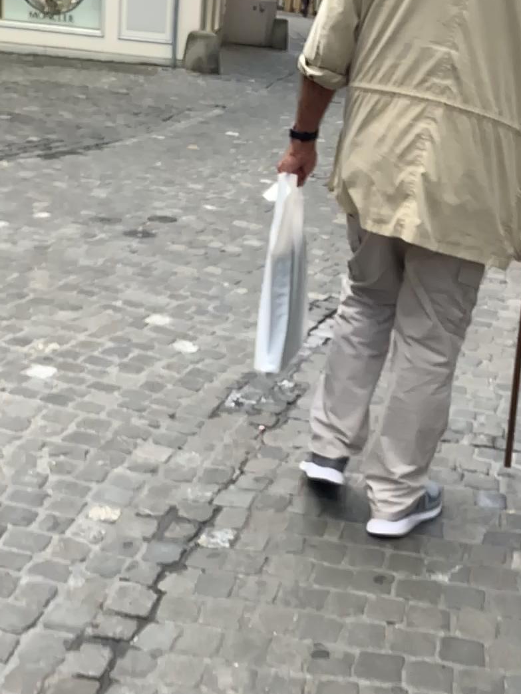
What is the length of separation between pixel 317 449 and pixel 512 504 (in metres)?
0.53

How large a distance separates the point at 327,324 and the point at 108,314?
1.51 meters

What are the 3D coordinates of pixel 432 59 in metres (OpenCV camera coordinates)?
(0.35, -0.58, 2.17)

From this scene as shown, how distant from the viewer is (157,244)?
4955 millimetres

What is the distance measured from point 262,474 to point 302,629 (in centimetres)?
74

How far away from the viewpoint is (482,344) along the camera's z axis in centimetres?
355

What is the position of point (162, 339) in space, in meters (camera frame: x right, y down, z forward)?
(-0.35, -0.03, 3.85)

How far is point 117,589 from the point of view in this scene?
7.60 ft

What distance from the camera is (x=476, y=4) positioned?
214 centimetres

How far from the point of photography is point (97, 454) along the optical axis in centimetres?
293

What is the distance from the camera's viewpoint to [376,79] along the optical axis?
2.24 meters

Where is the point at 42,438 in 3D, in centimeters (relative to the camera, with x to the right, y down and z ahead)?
(-61, 26, 298)

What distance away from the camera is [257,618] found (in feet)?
7.33

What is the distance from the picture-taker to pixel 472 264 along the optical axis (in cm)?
236

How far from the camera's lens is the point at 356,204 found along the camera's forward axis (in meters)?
2.32
